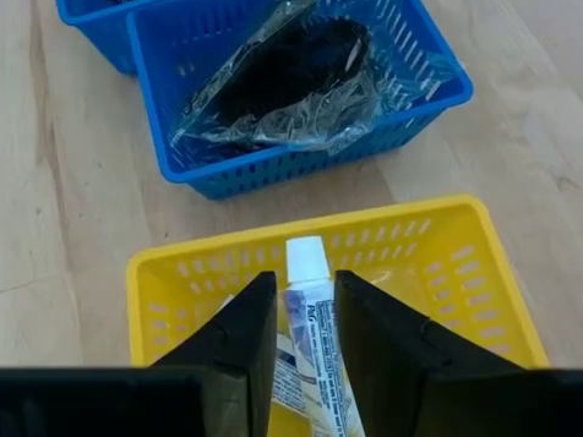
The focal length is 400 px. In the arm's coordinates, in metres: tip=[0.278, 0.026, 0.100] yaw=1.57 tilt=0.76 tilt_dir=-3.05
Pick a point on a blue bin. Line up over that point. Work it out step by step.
Blue bin: pixel (188, 28)
Going straight down, the gripper lands at: (302, 312)
Gap right in the picture ≈ -0.061 m
Gap up in the picture ≈ 0.166 m
Picture right, in the arm's axes = (cos(yaw), sin(yaw)) = (cos(1.57), sin(1.57)) = (0.001, 1.000)
Picture up, in the arm's axes = (-sin(yaw), cos(yaw)) = (-1.000, 0.001)
Move = gap right × picture right + gap up × picture up = -0.061 × (0.001, 1.000) + 0.166 × (-1.000, 0.001) = (-0.166, -0.061) m
Target = tip + move = (0.278, 0.026) + (-0.166, -0.061) = (0.112, -0.035) m
Length of the move = √((-0.166)² + (-0.061)²) = 0.177 m
Already lined up (within 0.02 m)? 0.177 ≥ 0.02, so no
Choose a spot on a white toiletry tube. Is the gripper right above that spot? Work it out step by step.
White toiletry tube: pixel (332, 413)
Going straight down, the gripper lands at: (302, 312)
Gap right in the picture ≈ 0.010 m
Gap up in the picture ≈ -0.034 m
Picture right, in the arm's axes = (cos(yaw), sin(yaw)) = (cos(1.57), sin(1.57)) = (0.001, 1.000)
Picture up, in the arm's axes = (-sin(yaw), cos(yaw)) = (-1.000, 0.001)
Move = gap right × picture right + gap up × picture up = 0.010 × (0.001, 1.000) + (-0.034) × (-1.000, 0.001) = (0.034, 0.010) m
Target = tip + move = (0.278, 0.026) + (0.034, 0.010) = (0.312, 0.036) m
Length of the move = √(0.034² + 0.010²) = 0.035 m
Lined up (within 0.02 m)? 0.035 ≥ 0.02, so no
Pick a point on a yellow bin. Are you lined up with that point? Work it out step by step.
Yellow bin: pixel (423, 247)
Going straight down, the gripper lands at: (302, 312)
Gap right in the picture ≈ 0.061 m
Gap up in the picture ≈ 0.038 m
Picture right, in the arm's axes = (cos(yaw), sin(yaw)) = (cos(1.57), sin(1.57)) = (0.001, 1.000)
Picture up, in the arm's axes = (-sin(yaw), cos(yaw)) = (-1.000, 0.001)
Move = gap right × picture right + gap up × picture up = 0.061 × (0.001, 1.000) + 0.038 × (-1.000, 0.001) = (-0.038, 0.061) m
Target = tip + move = (0.278, 0.026) + (-0.038, 0.061) = (0.240, 0.087) m
Length of the move = √((-0.038)² + 0.061²) = 0.072 m
Lined up (within 0.02 m)? 0.072 ≥ 0.02, so no
